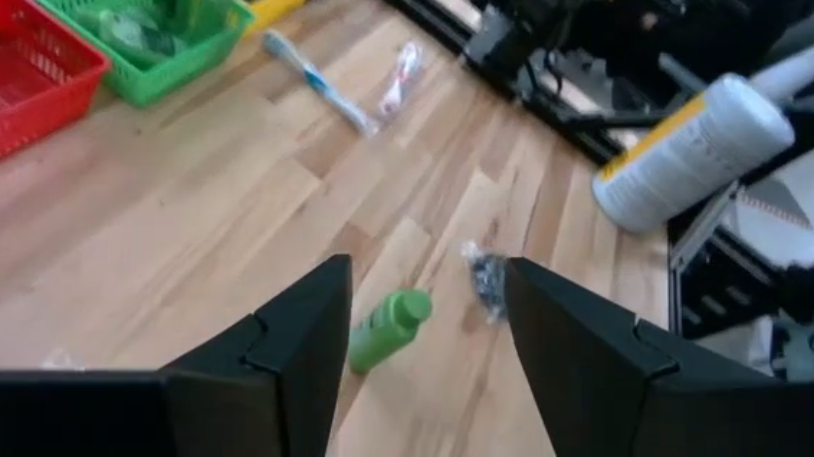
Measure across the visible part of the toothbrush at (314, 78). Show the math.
True span ≈ 16.7 cm
Opposite edges: (265, 35), (376, 131)
Apparent span = √((376 − 265)² + (131 − 35)²) = 147 px
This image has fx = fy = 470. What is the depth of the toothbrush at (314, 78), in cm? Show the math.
Distance = focal length × true span ÷ apparent span = 470 × 16.7 ÷ 147 = 53.4 cm
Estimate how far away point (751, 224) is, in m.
2.897
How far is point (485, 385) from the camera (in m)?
0.415
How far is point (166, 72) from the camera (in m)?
0.388
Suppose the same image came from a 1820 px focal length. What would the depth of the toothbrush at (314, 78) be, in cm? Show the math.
Distance = focal length × true span ÷ apparent span = 1820 × 16.7 ÷ 147 = 206.8 cm
